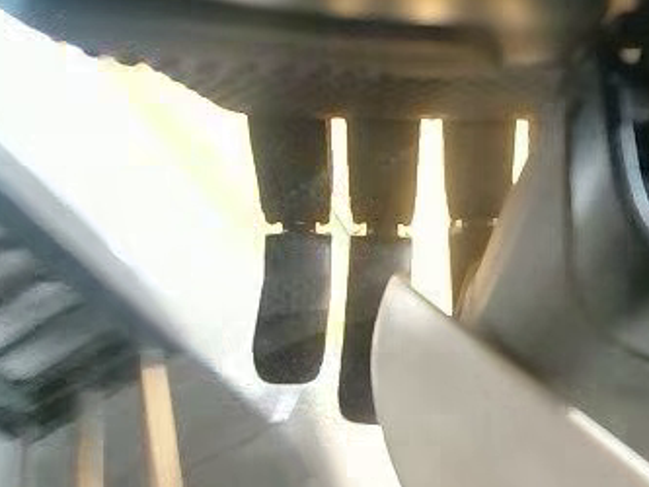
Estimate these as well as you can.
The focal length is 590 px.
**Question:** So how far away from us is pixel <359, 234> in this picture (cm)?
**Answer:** 12.4 centimeters

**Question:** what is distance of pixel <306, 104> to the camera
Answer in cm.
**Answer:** 8.8 centimeters

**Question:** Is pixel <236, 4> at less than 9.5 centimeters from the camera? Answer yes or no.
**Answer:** Yes

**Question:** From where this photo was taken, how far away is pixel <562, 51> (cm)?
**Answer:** 6.4 centimeters

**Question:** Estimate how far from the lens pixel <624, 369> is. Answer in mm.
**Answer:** 55 millimeters

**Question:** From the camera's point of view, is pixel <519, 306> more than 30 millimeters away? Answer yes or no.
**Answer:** Yes

